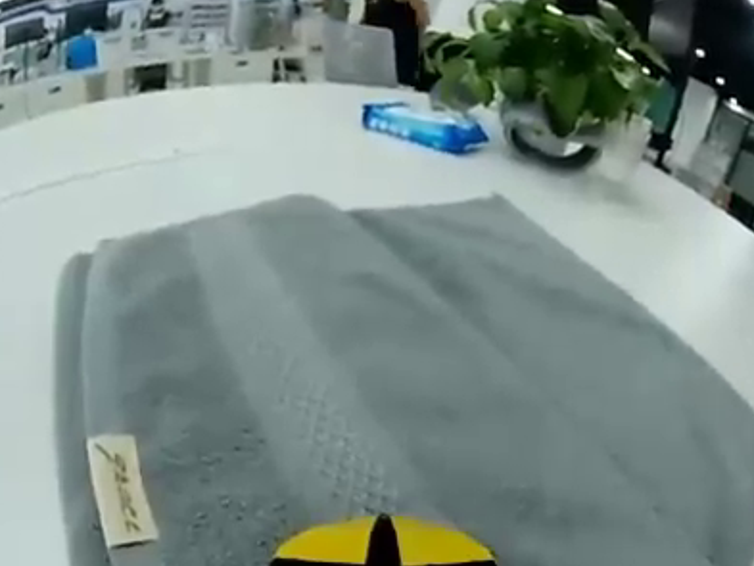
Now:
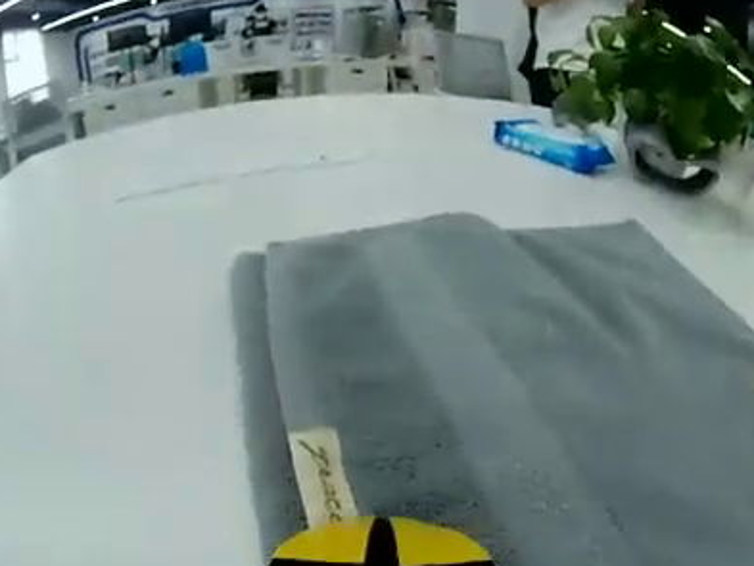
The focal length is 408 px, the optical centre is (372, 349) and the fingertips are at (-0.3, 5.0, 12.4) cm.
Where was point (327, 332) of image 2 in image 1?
[138, 331]
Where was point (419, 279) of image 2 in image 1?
[240, 266]
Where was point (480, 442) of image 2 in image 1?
[289, 438]
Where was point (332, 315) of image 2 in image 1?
[146, 312]
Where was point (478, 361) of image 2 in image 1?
[296, 348]
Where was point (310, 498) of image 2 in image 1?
[107, 507]
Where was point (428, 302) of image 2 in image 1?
[247, 289]
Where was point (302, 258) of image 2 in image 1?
[126, 253]
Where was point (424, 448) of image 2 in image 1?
[227, 448]
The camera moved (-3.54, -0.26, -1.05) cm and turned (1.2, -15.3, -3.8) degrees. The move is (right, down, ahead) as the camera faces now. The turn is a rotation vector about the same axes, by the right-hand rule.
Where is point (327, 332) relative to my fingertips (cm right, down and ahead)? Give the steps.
In image 1: (138, 331)
Lens distortion: too large to triangulate
Depth ≈ 18.8 cm
Right of the camera = (x - centre x) × depth / focal length = (327 - 372) × 18.8 / 408 = -2.1 cm
Down from the camera = (y - centre y) × depth / focal length = (332 - 349) × 18.8 / 408 = -0.8 cm
From the fingertips = (right, down, depth) - fingertips = (-2.1, -0.8, 18.8) - (-0.3, 5.0, 12.4) = (-1.8, -5.8, 6.4) cm
Between the fingers? no
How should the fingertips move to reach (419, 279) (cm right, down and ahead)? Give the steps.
In image 1: (240, 266)
Lens distortion: too large to triangulate
Depth ≈ 22.4 cm
Right of the camera = (x - centre x) × depth / focal length = (419 - 372) × 22.4 / 408 = 2.6 cm
Down from the camera = (y - centre y) × depth / focal length = (279 - 349) × 22.4 / 408 = -3.8 cm
From the fingertips = (right, down, depth) - fingertips = (2.6, -3.8, 22.4) - (-0.3, 5.0, 12.4) = (2.9, -8.8, 10.0) cm
Between the fingers? no
